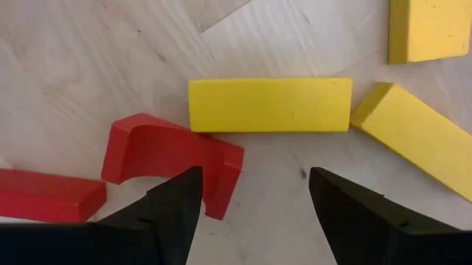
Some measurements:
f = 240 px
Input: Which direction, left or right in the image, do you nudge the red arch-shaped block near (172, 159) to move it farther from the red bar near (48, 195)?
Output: right
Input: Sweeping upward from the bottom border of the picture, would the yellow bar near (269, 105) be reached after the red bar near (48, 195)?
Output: yes
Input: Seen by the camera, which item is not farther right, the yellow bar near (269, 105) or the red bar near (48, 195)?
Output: the red bar
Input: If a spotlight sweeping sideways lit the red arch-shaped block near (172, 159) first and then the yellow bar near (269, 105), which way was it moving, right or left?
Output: right
